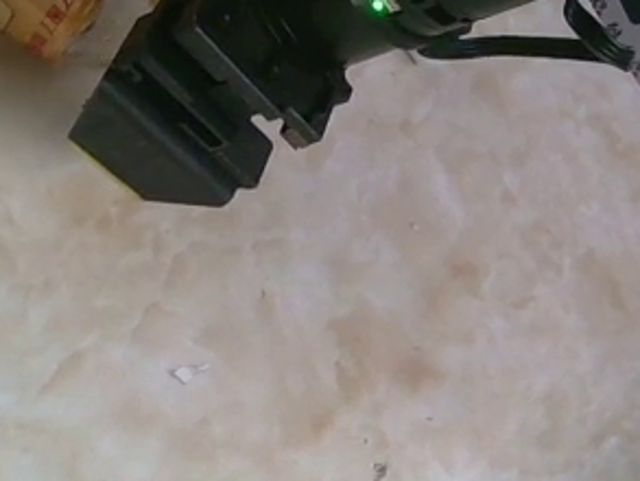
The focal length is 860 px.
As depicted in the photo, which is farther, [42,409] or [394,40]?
[42,409]

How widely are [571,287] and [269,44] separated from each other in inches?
11.86

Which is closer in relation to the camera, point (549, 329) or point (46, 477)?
point (46, 477)

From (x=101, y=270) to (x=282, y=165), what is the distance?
10.6 centimetres

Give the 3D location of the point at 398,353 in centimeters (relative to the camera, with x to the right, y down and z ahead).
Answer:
(3.8, 5.4, 41.1)

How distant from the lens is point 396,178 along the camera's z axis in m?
0.448

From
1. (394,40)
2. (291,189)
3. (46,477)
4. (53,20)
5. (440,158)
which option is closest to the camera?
(394,40)

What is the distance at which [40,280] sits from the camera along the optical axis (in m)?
0.326

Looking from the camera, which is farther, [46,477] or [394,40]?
[46,477]

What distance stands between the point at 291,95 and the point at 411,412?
190 mm

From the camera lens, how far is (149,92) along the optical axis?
27.1 centimetres

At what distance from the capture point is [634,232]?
0.556 m

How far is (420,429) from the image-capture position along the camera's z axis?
0.403m

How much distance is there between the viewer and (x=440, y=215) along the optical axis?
0.458 metres

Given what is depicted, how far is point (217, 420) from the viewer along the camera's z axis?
347mm

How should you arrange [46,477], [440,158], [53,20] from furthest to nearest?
[440,158]
[53,20]
[46,477]

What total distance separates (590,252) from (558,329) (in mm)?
67

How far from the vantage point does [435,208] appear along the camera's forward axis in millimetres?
457

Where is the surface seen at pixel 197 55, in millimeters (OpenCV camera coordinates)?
(-36, -55, 259)

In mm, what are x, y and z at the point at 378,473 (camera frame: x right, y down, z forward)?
(27, 103, 383)

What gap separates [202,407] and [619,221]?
1.073 feet

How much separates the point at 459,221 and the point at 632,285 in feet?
0.489

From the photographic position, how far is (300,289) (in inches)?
15.39
